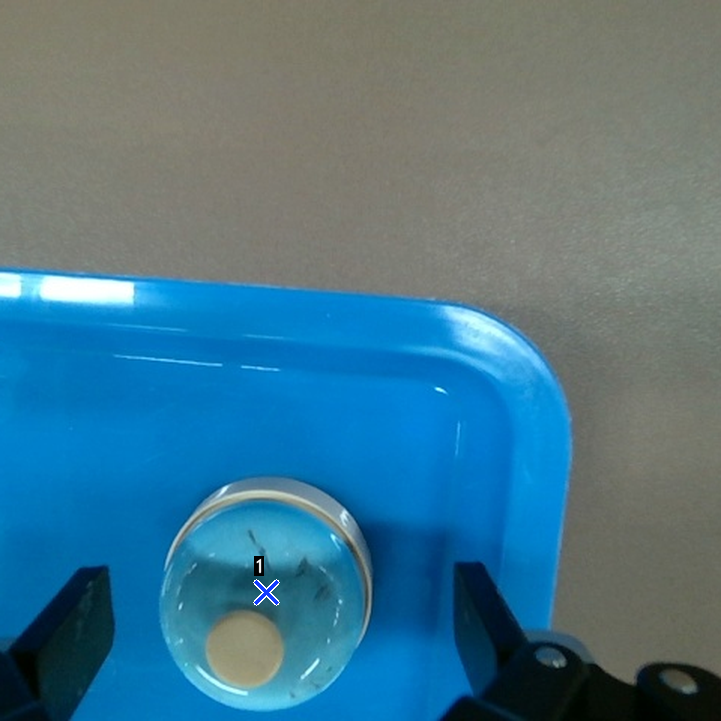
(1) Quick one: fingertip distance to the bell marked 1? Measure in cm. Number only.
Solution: 1.6
